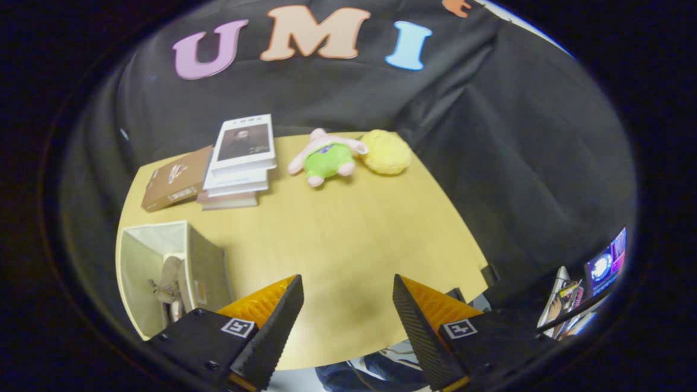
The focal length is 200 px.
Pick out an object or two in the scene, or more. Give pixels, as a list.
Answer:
- soft shoe (170, 282)

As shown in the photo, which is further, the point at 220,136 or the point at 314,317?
the point at 220,136

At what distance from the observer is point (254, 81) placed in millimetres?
563

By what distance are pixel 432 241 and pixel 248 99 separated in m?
0.874

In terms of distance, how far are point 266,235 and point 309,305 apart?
205 millimetres

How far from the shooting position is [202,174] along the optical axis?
0.405 metres

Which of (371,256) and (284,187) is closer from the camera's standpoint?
(371,256)

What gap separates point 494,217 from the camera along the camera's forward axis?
801 millimetres

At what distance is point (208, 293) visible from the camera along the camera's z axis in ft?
0.690

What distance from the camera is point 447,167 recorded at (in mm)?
1040

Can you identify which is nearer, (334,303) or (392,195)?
(334,303)

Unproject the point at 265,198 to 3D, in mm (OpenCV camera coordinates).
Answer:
(-222, 4, 491)

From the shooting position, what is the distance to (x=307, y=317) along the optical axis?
30.8cm

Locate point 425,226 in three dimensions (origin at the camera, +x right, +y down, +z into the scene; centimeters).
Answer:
(21.6, 9.5, 51.3)

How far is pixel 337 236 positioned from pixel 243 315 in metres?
0.379

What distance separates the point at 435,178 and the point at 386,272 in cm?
92.1

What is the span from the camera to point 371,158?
1.922ft

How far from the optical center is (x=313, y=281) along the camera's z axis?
1.198ft
